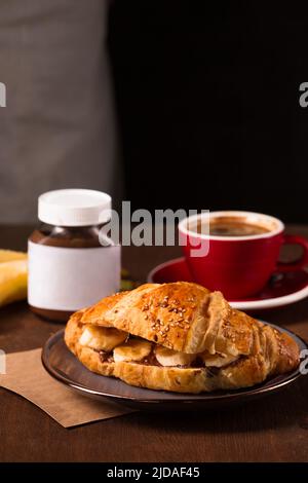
### Any idea how far the white jar label seen at (71, 275) is from the white jar lid seen at (74, 208)?
Roughly 5.9 cm.

### How long is the banana slice seen at (102, 337) physically?
Probably 3.3 cm.

### what depth is the banana slice seen at (102, 337) at
It's 96.2 cm away.

### Which is farther from the spot the photo was taken from, the croissant sandwich or the white jar lid?
The white jar lid is the more distant one.

